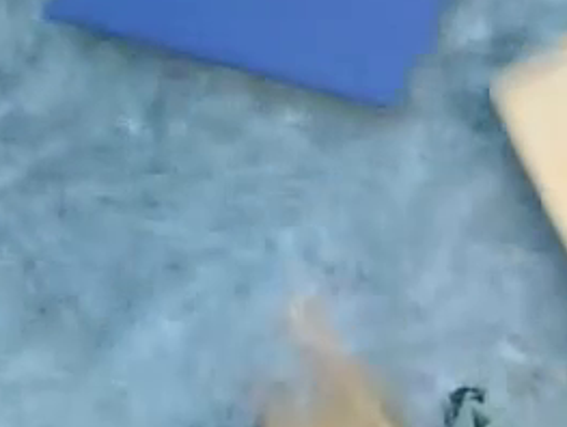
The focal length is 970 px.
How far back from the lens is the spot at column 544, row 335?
14.9 centimeters

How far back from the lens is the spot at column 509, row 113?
12.7 centimeters

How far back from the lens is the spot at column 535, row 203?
14.0 centimeters

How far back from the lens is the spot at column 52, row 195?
14.1 centimeters

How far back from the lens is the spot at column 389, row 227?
14.2 centimeters

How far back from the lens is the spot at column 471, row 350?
15.0 centimeters

